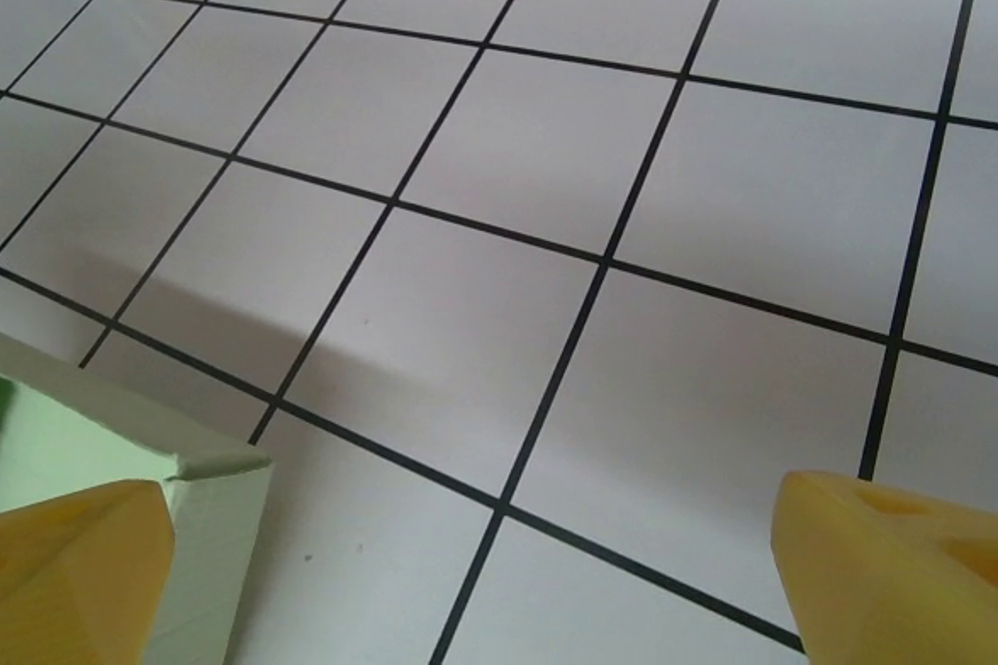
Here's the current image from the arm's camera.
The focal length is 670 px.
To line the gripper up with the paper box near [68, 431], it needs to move 153 mm left.
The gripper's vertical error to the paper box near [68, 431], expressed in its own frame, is 102 mm down.
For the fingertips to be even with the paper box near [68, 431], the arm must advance 135 mm.
